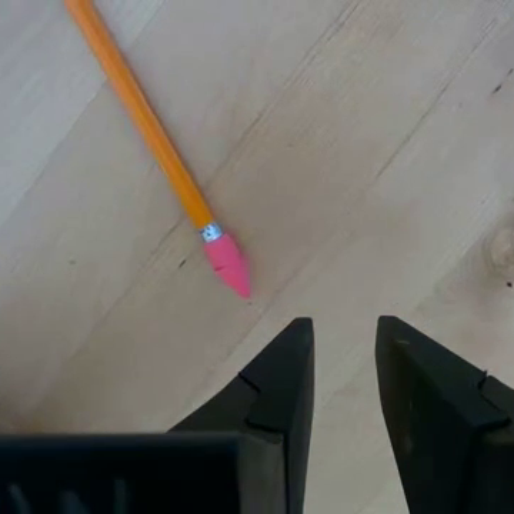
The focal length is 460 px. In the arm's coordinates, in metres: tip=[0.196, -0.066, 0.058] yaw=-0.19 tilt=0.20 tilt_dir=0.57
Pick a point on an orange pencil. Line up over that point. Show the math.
Orange pencil: pixel (227, 259)
Spot straight below the gripper: (300, 275)
Gap right in the picture ≈ -0.027 m
Gap up in the picture ≈ 0.008 m
Picture right, in the arm's axes = (cos(yaw), sin(yaw)) = (cos(-0.19), sin(-0.19)) = (0.982, -0.189)
Picture up, in the arm's axes = (-sin(yaw), cos(yaw)) = (0.189, 0.982)
Move = gap right * picture right + gap up * picture up = -0.027 * (0.982, -0.189) + 0.008 * (0.189, 0.982) = (-0.025, 0.013) m
Goal = tip + move = (0.196, -0.066) + (-0.025, 0.013) = (0.171, -0.053) m
Length of the move = sqrt((-0.025)^2 + 0.013^2) = 0.028 m
Lined up before moving (within 0.02 m)? 0.028 >= 0.02, so no
